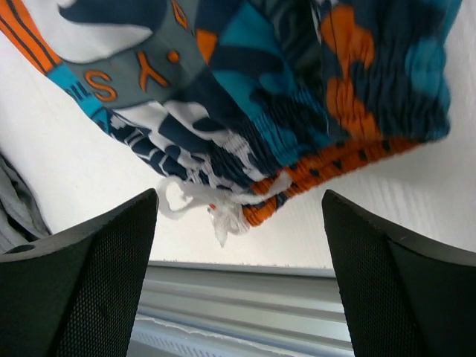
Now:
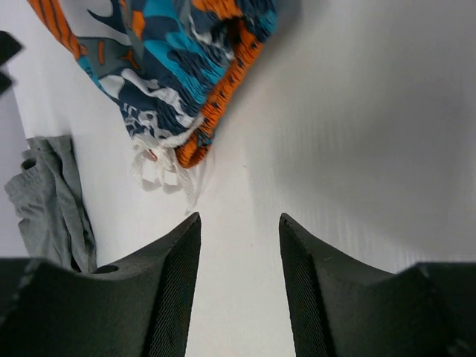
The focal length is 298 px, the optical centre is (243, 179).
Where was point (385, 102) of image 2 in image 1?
out of view
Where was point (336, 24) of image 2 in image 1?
out of view
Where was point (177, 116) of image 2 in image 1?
moved
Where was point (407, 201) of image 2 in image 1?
out of view
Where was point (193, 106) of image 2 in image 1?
moved
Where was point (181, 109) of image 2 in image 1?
moved
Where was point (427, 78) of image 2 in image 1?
out of view
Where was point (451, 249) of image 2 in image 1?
out of view
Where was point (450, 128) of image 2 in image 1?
out of view
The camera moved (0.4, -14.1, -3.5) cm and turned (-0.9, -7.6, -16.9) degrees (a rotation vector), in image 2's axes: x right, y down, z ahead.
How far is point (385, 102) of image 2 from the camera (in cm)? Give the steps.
Match in image 1: out of view, so can't triangulate
Depth by eye ≈ 15.5 cm
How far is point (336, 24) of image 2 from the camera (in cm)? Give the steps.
Match in image 1: out of view, so can't triangulate
Depth by eye ≈ 16.2 cm
